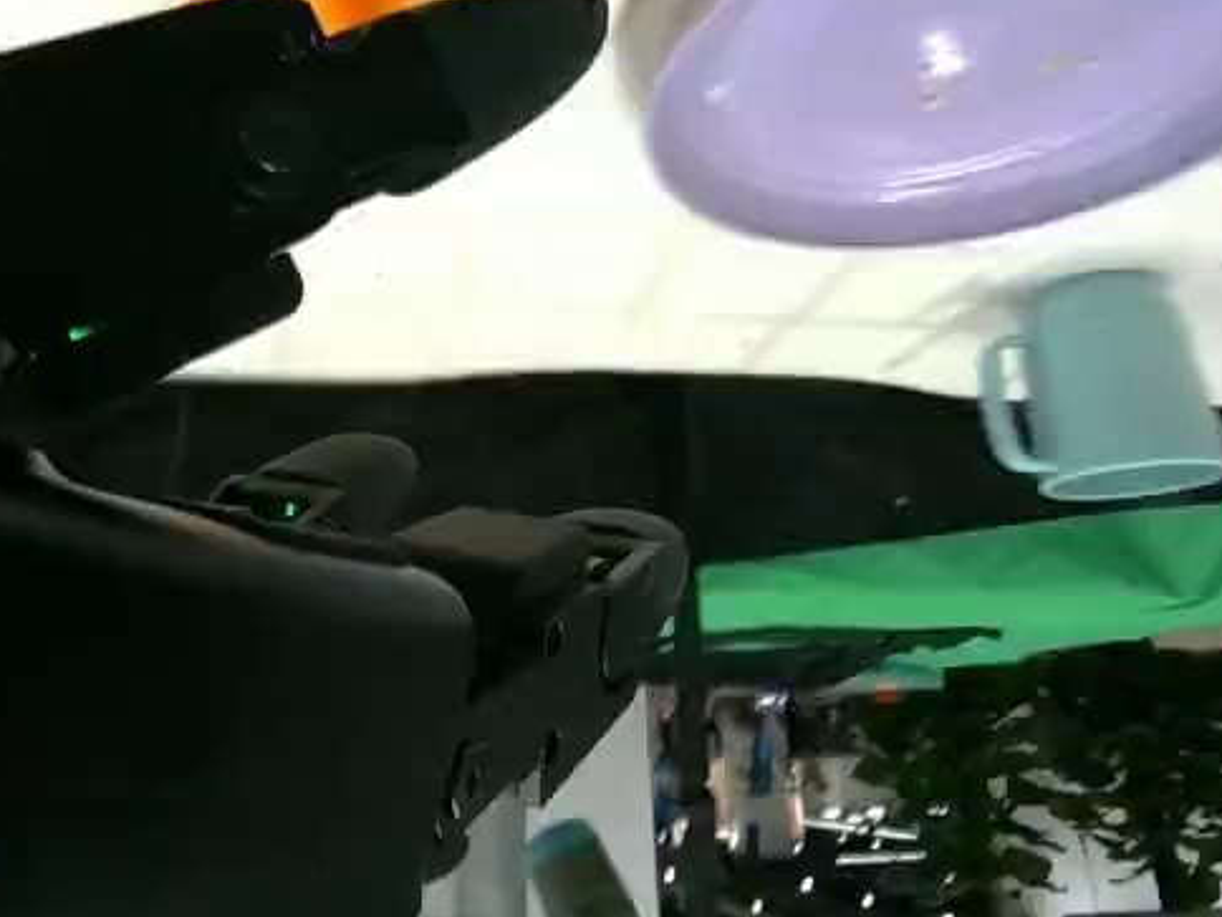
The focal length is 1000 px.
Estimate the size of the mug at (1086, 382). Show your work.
Real span ~ 11.5 cm
Edge pixels: (1050, 283), (1128, 496)
Apparent span = sqrt((1128 - 1050)**2 + (496 - 283)**2) = 227 px
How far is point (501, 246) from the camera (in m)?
0.432
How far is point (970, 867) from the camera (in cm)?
404.8
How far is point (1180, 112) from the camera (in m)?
0.323
